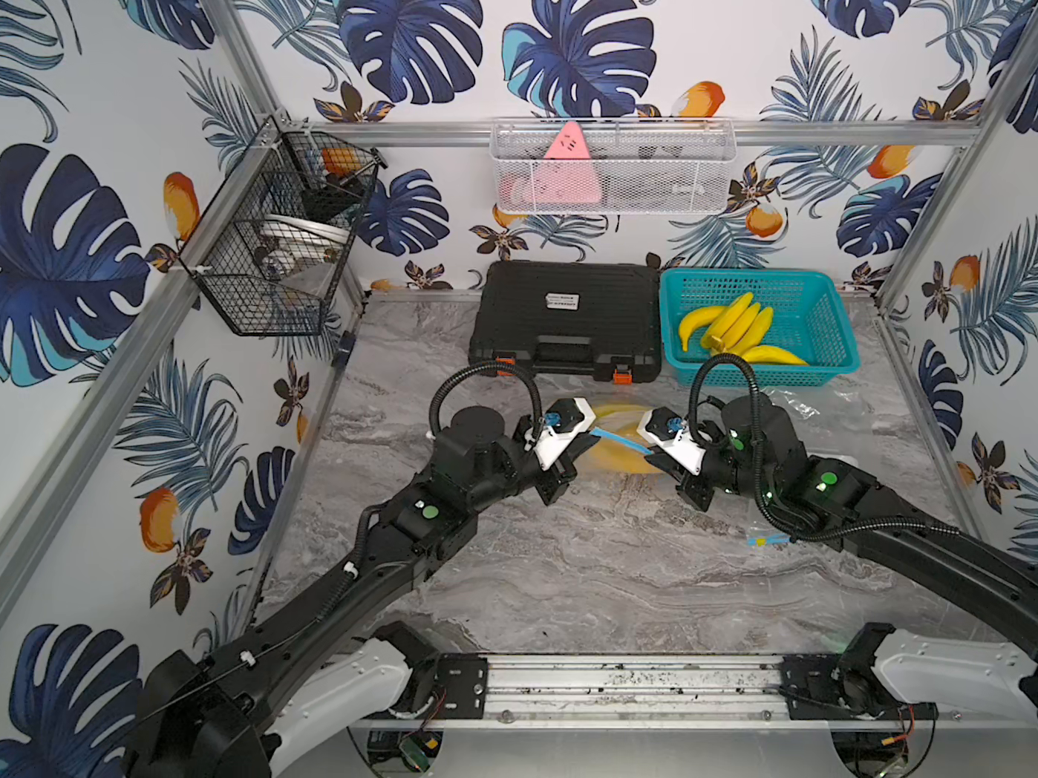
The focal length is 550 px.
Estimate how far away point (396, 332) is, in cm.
117.7
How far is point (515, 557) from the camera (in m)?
0.877
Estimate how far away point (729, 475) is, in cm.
64.9
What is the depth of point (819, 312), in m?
1.133
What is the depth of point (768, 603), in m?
0.839
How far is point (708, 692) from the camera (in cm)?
77.0
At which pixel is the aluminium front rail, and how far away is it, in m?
(533, 692), 0.772 m
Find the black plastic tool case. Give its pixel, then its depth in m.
(556, 319), 1.100 m
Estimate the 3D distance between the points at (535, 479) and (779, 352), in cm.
59.8
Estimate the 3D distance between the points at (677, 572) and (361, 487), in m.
0.549
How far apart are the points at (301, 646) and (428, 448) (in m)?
0.560
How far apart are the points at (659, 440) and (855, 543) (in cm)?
23.0
